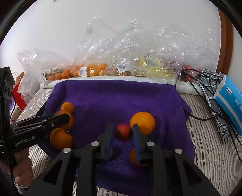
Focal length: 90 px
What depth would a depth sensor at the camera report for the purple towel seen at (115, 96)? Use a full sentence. As far as I can tell, the purple towel seen at (115, 96) is 22.6 cm from the camera.
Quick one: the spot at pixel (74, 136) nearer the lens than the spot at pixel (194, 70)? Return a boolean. true
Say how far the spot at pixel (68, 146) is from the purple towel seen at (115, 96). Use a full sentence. A straight line from the spot at pixel (68, 146) to the purple towel seen at (115, 96) would be 15.2 cm long.
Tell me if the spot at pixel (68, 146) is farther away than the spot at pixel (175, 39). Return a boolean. false
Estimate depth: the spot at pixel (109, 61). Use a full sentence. From the viewpoint of this photo, the spot at pixel (109, 61) is 30.8 cm away.
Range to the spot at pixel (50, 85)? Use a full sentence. From the lens, the spot at pixel (50, 85) is about 32.0 cm away.
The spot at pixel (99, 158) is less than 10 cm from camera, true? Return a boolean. true
